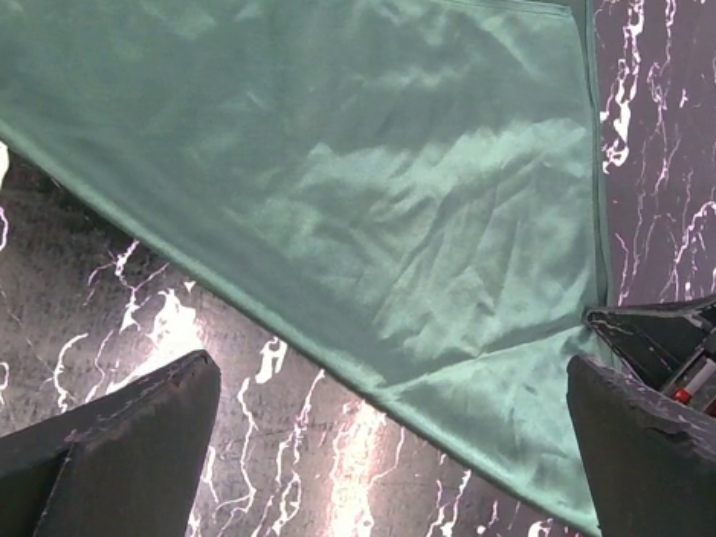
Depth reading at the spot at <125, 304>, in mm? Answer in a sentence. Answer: Looking through the camera, the spot at <125, 304> is about 292 mm away.
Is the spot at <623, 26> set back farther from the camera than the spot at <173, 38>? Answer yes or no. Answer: Yes
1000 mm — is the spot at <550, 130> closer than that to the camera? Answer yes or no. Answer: Yes
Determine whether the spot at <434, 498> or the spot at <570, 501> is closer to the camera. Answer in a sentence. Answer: The nearer to the camera, of the spot at <434, 498> and the spot at <570, 501>, is the spot at <434, 498>.
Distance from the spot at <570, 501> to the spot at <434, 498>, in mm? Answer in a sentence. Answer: The actual distance between the spot at <434, 498> and the spot at <570, 501> is close to 134 mm.
